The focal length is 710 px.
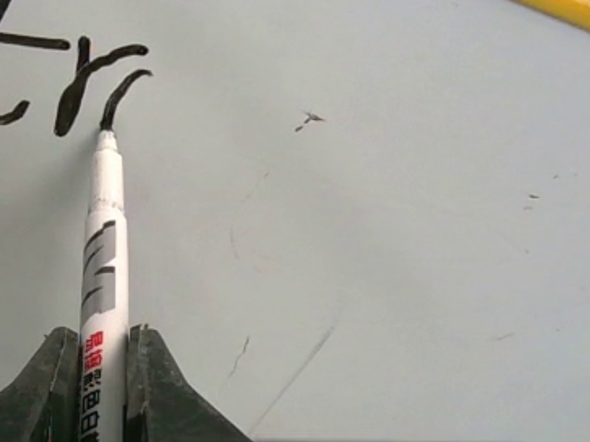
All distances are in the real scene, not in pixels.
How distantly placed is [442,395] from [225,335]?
0.09 metres

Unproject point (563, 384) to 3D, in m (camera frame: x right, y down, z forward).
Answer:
(0.093, 0.059, 0.274)

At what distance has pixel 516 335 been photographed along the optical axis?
25.6cm

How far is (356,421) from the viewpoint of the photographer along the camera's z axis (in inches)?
10.79

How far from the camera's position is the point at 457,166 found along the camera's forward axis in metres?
0.21

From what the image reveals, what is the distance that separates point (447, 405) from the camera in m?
0.27

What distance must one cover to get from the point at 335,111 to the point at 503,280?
85 mm

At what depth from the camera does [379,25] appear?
181 mm

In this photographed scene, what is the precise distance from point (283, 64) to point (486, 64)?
0.05m

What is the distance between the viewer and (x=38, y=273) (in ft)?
0.68

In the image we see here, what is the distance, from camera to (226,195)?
203mm

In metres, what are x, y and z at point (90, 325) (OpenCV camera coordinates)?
(-0.041, 0.021, 0.137)

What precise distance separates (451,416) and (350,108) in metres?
0.14

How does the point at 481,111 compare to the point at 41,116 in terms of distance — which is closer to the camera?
the point at 41,116

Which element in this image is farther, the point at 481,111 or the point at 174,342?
the point at 174,342

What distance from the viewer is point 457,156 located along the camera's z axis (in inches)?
8.20

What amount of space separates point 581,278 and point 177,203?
131 mm

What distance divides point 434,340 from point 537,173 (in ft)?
0.22

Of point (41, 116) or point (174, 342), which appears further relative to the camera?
point (174, 342)

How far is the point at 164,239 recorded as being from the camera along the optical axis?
208 millimetres

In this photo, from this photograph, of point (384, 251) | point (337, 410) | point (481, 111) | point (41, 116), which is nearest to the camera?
point (41, 116)

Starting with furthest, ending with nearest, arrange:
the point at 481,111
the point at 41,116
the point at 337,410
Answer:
the point at 337,410 > the point at 481,111 > the point at 41,116

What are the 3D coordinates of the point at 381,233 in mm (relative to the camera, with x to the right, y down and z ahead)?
(24, 4, 220)
